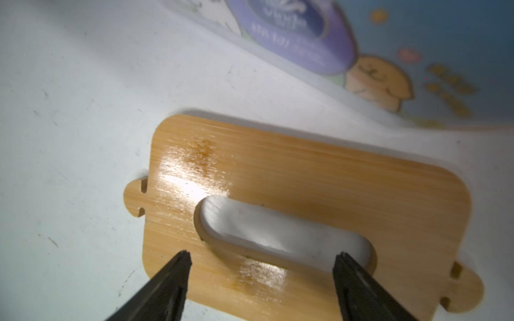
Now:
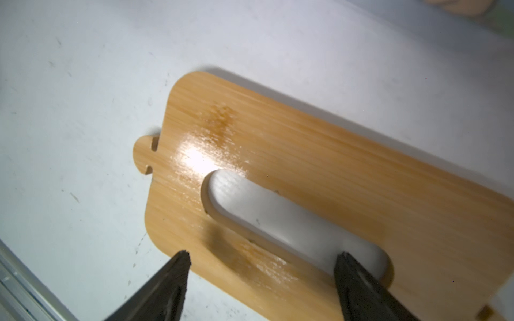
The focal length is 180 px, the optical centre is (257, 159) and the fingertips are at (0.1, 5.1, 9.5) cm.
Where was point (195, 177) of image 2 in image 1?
[186, 209]
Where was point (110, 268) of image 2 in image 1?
[90, 313]
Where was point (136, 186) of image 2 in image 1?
[122, 228]
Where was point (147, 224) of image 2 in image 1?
[145, 265]
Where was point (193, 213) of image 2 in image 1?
[189, 243]
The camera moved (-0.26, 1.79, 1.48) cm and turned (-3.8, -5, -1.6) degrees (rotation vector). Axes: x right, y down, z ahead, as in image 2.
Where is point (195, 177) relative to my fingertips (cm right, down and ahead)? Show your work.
Same point in image 1: (186, 209)
Lens distortion: small, but non-square pixels can throw off triangulation
Estimated depth ≈ 10.1 cm
Right of the camera = (x - centre x) × depth / focal length = (195 - 257) × 10.1 / 180 = -3.5 cm
Down from the camera = (y - centre y) × depth / focal length = (177 - 159) × 10.1 / 180 = 1.0 cm
From the fingertips = (right, down, depth) - fingertips = (-3.5, 1.0, 10.1) - (0.1, 5.1, 9.5) = (-3.6, -4.1, 0.6) cm
Between the fingers? no
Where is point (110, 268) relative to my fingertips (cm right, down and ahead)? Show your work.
Same point in image 1: (90, 313)
Lens distortion: small, but non-square pixels can throw off triangulation
Estimated depth ≈ 14.9 cm
Right of the camera ≈ -12.2 cm
Down from the camera ≈ 8.4 cm
From the fingertips = (right, down, depth) - fingertips = (-12.2, 8.4, 14.9) - (0.1, 5.1, 9.5) = (-12.3, 3.3, 5.4) cm
Between the fingers? no
